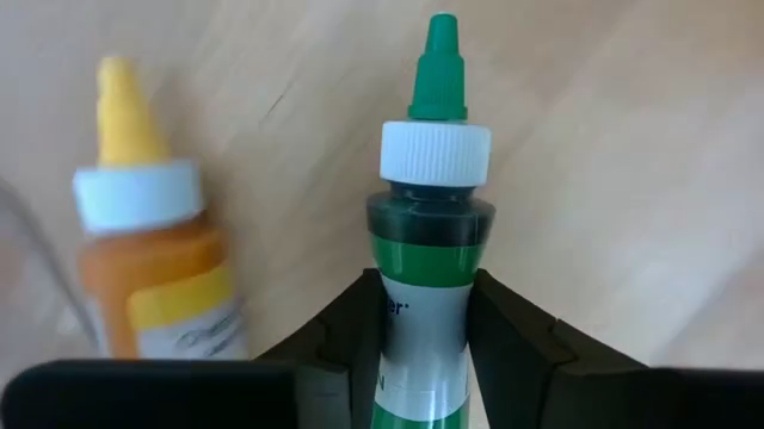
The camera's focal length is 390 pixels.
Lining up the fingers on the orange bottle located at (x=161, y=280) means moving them 6 cm left and 1 cm up.
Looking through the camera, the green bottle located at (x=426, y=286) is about 9 cm away.
